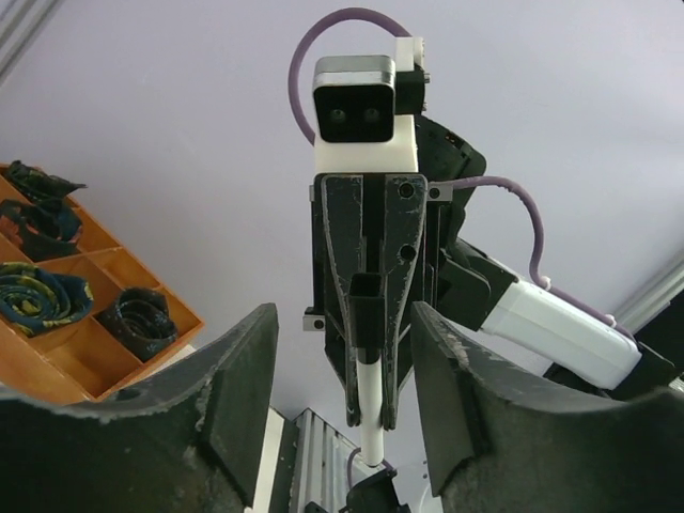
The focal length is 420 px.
I'm trying to tell which is farther from the camera, the point at (x=182, y=496) or the point at (x=635, y=130). Format: JSON
Answer: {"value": "point at (x=635, y=130)"}
What's the range from the camera to the point at (x=391, y=108), in mm? Format: JSON
Answer: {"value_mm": 215}
Estimate how far the point at (x=277, y=400) lies from the point at (x=182, y=496) in the physical scene. Report lengths in mm. Format: JSON
Answer: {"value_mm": 744}
